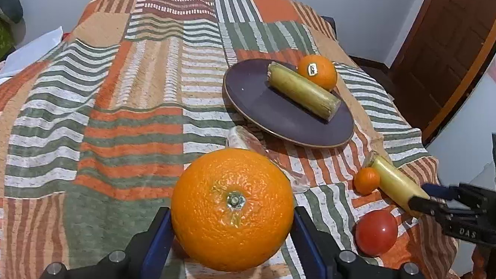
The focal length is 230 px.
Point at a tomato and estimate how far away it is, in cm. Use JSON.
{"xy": [377, 227], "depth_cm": 18.2}
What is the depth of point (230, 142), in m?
0.232
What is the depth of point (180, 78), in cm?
30.1
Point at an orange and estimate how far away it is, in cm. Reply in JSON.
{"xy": [231, 204], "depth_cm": 9.7}
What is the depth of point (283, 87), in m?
0.305
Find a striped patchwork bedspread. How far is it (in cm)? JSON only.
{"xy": [86, 141], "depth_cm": 21.0}
